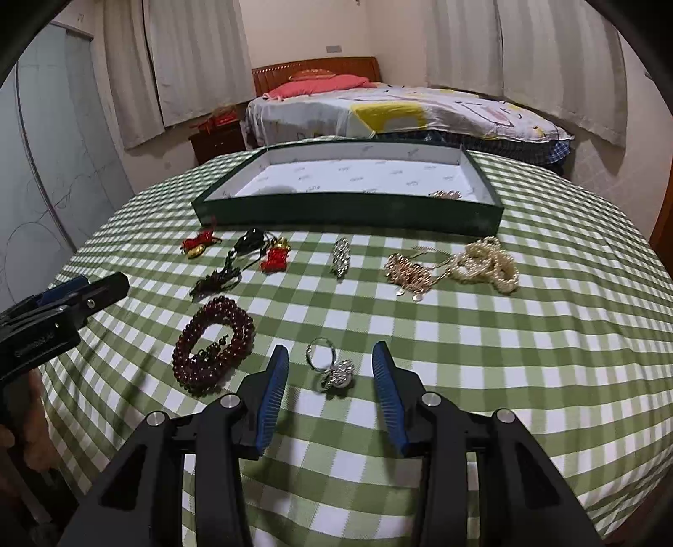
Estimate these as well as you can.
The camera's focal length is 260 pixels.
From this vantage point, how far off is the spot at (503,293), in mm? No need to be exact.
158 mm
I want to know how far the spot at (504,323) is from the spot at (340,249). (Unit: mm) No need to be exact.
136 mm
Estimate how far the spot at (468,362) lies from the spot at (189,155) in the physical scene. (Unit: mm) No need to be exact.
2749 mm
The spot at (189,155) farther than the spot at (340,249) by, in mm? No need to be exact.
1824 mm
How much extra depth does the spot at (473,236) have over the spot at (504,323), in mm? No need to be exact.
66 mm
depth from camera for the spot at (377,142)
(Unit: mm) No need to be exact.
351 mm
